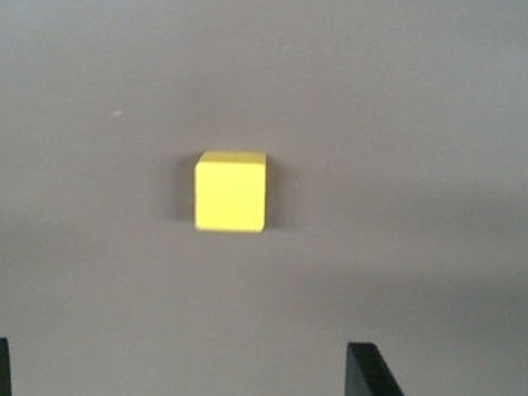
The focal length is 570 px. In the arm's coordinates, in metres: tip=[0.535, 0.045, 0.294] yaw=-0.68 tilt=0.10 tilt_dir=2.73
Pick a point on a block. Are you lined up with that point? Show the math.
Block: pixel (231, 192)
Going straight down, the gripper lands at: (237, 179)
Offset right in the image ≈ -0.005 m
Offset up in the image ≈ -0.010 m
Image right, in the arm's axes = (cos(yaw), sin(yaw)) = (cos(-0.68), sin(-0.68)) = (0.778, -0.629)
Image up, in the arm's axes = (-sin(yaw), cos(yaw)) = (0.629, 0.778)
Move = offset right × image right + offset up × image up = -0.005 × (0.778, -0.629) + (-0.010) × (0.629, 0.778) = (-0.010, -0.005) m
Goal = tip + move = (0.535, 0.045) + (-0.010, -0.005) = (0.525, 0.040) m
Length of the move = √((-0.010)² + (-0.005)²) = 0.011 m
Lined up (within 0.02 m)? 0.011 < 0.02, so yes
